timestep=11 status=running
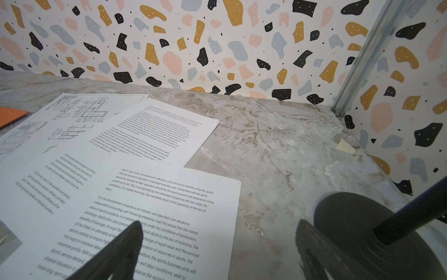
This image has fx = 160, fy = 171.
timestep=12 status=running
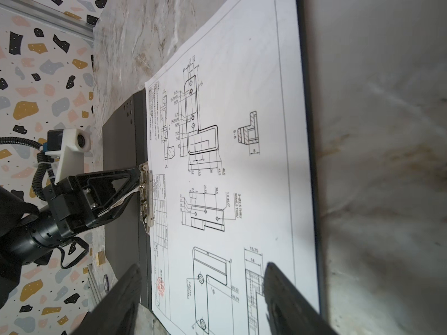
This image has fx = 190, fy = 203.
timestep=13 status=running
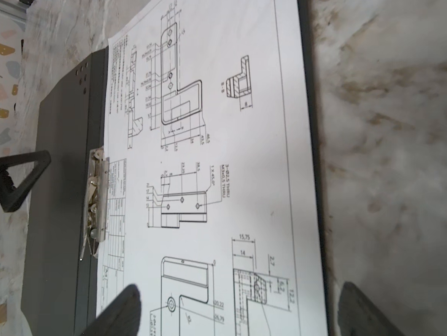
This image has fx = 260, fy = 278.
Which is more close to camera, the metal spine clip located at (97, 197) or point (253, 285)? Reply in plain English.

Depth-wise, of the metal spine clip located at (97, 197) and point (253, 285), the nearer is point (253, 285).

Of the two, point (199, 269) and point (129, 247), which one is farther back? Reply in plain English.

In terms of distance to the camera, between point (199, 269) and point (129, 247) the larger belongs to point (129, 247).

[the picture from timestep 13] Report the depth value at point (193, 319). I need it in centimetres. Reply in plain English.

From where the picture was taken, point (193, 319) is about 16.1 cm away.

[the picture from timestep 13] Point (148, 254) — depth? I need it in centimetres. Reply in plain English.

Judging by eye, point (148, 254) is 19.5 cm from the camera.

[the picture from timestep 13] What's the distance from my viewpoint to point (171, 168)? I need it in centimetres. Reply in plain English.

Point (171, 168) lies at roughly 18.4 cm from the camera.

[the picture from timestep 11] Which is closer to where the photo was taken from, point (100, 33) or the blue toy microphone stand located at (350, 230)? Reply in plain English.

Point (100, 33) and the blue toy microphone stand located at (350, 230) differ in depth, and the closer of them is the blue toy microphone stand located at (350, 230).

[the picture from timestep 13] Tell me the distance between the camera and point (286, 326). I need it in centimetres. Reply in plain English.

Judging by eye, point (286, 326) is 11.9 cm from the camera.

